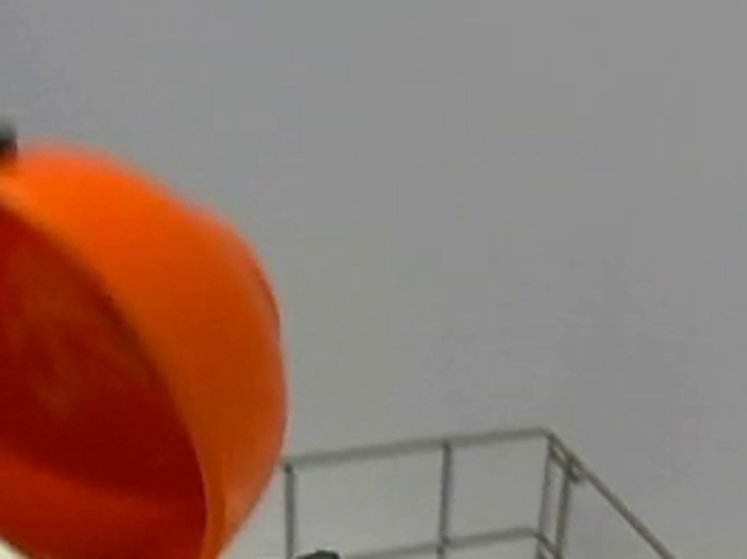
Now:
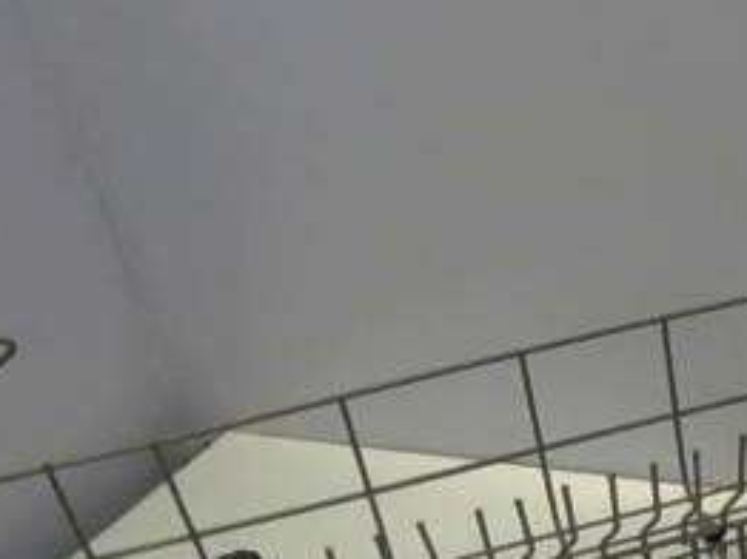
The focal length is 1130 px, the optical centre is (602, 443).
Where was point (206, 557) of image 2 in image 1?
out of view
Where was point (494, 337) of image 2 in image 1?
hidden
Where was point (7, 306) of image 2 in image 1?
out of view
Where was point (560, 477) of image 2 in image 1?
out of view
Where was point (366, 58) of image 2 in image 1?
[141, 113]
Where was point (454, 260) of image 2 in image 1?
hidden
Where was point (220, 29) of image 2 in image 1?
out of view
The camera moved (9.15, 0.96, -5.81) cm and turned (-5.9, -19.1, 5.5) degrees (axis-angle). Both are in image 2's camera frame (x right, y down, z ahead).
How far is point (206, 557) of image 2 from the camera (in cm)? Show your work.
Match in image 1: out of view, so can't triangulate
Depth ≈ 82.0 cm
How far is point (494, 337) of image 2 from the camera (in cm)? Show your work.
Match in image 1: hidden, so can't triangulate
Depth ≈ 81.0 cm
